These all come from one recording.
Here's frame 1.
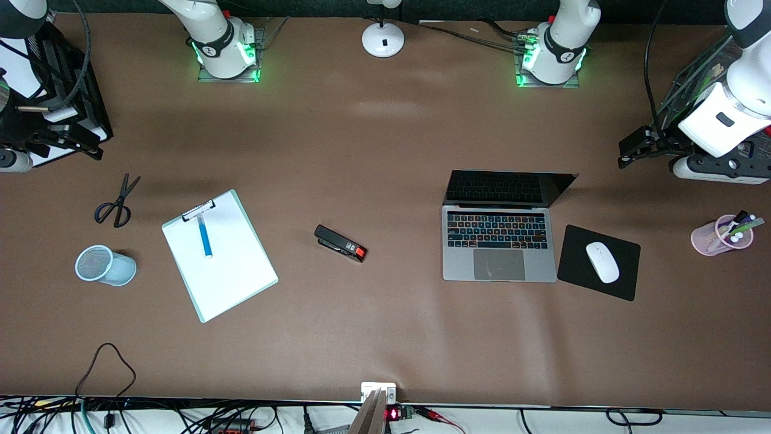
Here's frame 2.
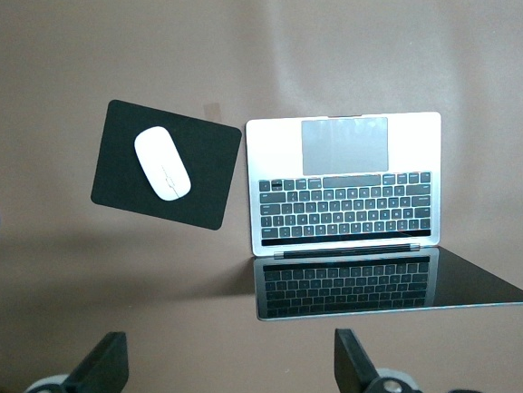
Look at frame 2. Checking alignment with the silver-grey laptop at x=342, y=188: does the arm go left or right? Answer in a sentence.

To center on the silver-grey laptop at x=342, y=188, the arm must translate right.

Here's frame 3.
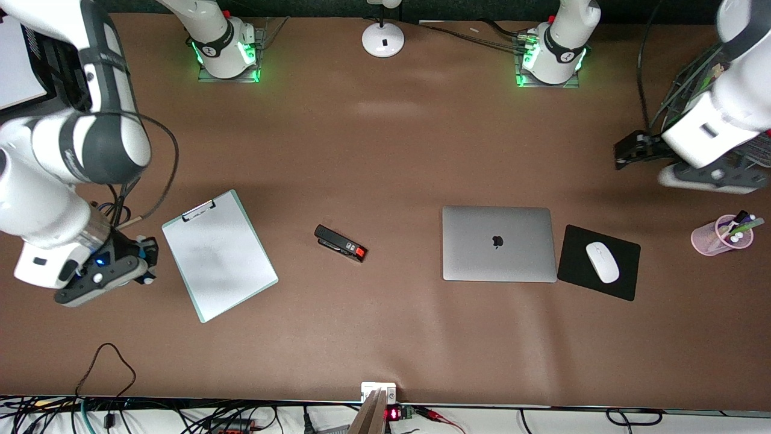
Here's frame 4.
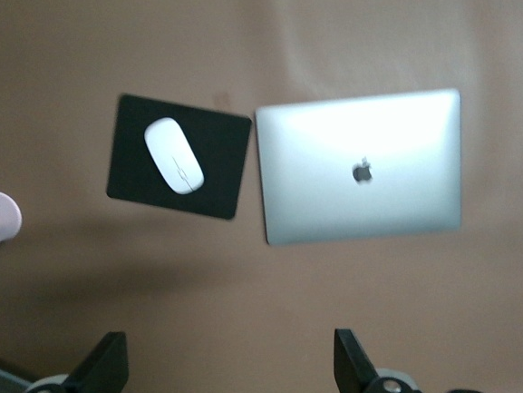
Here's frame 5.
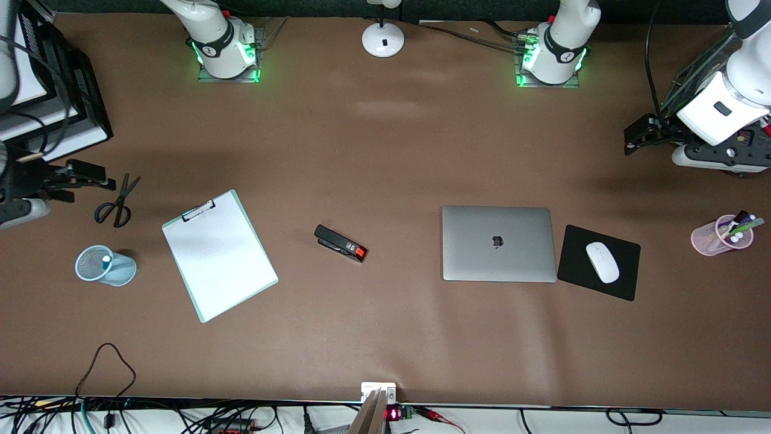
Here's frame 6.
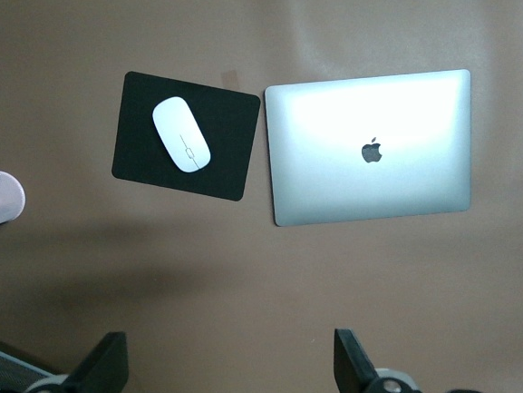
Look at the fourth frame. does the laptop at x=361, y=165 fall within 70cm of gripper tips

yep

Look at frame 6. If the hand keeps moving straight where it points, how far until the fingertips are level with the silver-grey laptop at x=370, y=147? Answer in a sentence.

Counting only the direction the gripper points, the silver-grey laptop at x=370, y=147 is ahead of the jaw tips by 37.5cm.

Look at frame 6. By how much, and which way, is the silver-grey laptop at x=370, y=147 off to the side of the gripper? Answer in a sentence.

The lateral offset of the silver-grey laptop at x=370, y=147 from the gripper fingertips is 18.3cm right.

